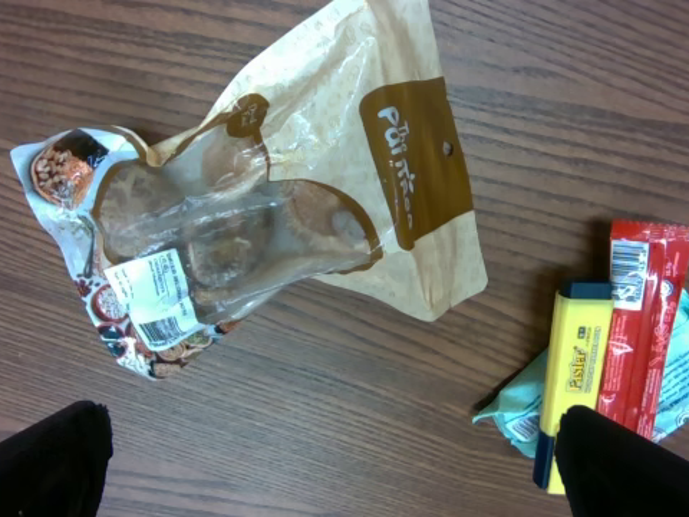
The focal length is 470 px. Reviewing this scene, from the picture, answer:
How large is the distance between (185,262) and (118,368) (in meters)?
0.10

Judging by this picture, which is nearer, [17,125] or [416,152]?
[416,152]

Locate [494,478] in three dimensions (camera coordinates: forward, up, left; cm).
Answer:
(28.7, -13.6, -9.2)

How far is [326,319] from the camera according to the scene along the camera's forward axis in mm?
260

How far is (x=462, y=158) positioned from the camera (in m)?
0.24

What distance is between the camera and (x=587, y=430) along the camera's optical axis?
0.09 metres

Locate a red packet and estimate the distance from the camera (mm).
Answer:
[640, 331], 223 mm

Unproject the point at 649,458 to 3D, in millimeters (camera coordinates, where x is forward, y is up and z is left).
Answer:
(70, -30, -46)

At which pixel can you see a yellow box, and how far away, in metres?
(582, 376), 0.228 metres

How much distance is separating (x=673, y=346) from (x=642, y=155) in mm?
96

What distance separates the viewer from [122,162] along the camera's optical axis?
0.686 feet

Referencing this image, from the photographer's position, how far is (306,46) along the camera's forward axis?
197mm

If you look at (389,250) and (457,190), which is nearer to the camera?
(389,250)

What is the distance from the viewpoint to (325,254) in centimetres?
21.9

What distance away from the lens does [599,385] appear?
0.755ft

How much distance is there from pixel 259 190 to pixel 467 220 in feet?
0.35

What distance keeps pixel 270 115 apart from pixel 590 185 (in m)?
0.17

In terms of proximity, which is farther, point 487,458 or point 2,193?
point 487,458

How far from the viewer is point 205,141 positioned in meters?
0.21
